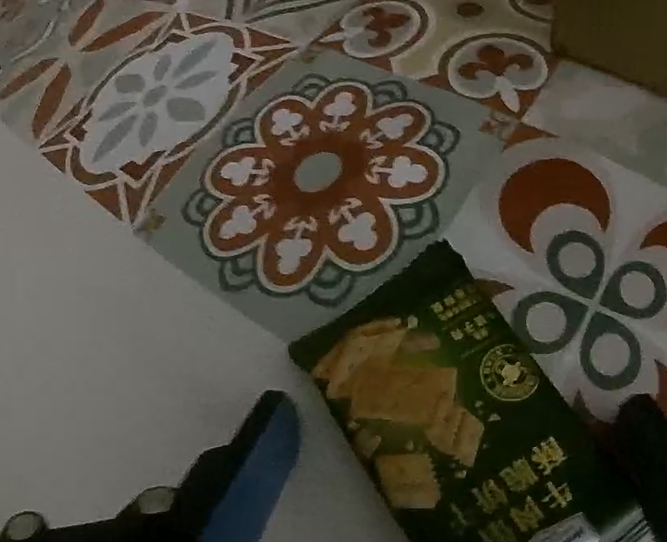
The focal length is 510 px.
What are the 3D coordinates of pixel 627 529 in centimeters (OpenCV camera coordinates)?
(5.9, 5.6, 8.5)

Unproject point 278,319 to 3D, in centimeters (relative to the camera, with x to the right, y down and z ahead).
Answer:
(-1.5, 1.3, 14.0)

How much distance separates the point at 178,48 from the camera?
0.21 metres

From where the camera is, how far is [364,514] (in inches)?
4.40

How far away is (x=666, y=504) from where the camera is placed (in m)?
0.07

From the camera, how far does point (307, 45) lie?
0.630 feet

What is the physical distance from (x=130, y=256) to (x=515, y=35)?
0.529ft

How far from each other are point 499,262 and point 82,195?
0.15 meters

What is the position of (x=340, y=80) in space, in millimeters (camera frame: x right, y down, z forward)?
(1, -69, 178)

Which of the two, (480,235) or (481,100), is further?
(481,100)

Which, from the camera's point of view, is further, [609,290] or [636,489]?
[609,290]

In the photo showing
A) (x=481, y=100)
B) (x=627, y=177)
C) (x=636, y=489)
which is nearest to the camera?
(x=636, y=489)

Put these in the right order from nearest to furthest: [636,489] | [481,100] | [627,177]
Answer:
[636,489] < [627,177] < [481,100]

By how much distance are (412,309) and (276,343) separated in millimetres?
39

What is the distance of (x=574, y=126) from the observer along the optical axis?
14.9 cm

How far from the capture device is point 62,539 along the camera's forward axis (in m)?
0.07

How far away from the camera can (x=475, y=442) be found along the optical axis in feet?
0.33

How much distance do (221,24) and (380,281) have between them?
0.15m

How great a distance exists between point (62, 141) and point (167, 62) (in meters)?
0.06

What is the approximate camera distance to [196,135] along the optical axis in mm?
180

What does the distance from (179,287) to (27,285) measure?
0.07 meters

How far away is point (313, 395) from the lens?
0.13 meters

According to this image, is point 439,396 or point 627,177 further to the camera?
point 627,177
